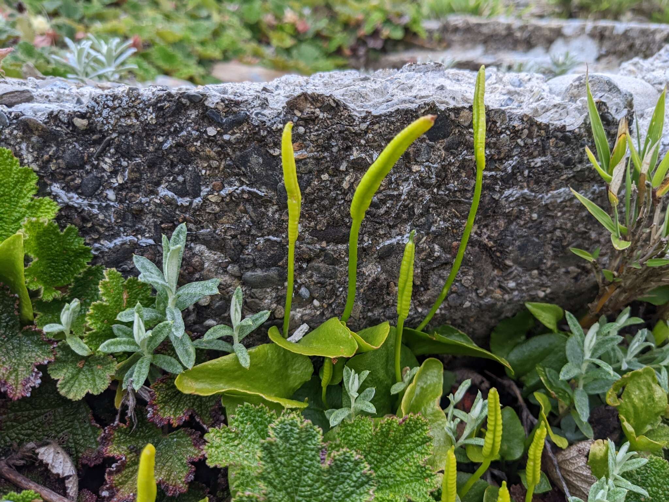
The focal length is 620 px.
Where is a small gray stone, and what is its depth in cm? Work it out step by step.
Pixel: (264, 277)
Edges: (242, 280), (285, 276)
Size in pixels = √((285 − 242)² + (280 − 276)²) = 43 px
Actual size ≈ 1.4 cm
Depth = focal length × actual size ÷ size in pixels = 620 × 1.4 ÷ 43 = 20.2 cm
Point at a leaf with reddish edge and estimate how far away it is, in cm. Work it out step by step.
Pixel: (180, 405)
Edges: (150, 399), (220, 413)
Size in pixels = √((220 − 150)² + (413 − 399)²) = 71 px
Actual size ≈ 2.1 cm
Depth = focal length × actual size ÷ size in pixels = 620 × 2.1 ÷ 71 = 18.3 cm
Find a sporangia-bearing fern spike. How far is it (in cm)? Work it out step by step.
Pixel: (477, 187)
Edges: (421, 329), (483, 66)
Size in pixels = √((483 − 421)² + (329 − 66)²) = 270 px
Actual size ≈ 7.9 cm
Depth = focal length × actual size ÷ size in pixels = 620 × 7.9 ÷ 270 = 18.1 cm
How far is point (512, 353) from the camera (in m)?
0.227
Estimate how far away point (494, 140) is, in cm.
20.4
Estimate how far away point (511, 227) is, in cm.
22.0
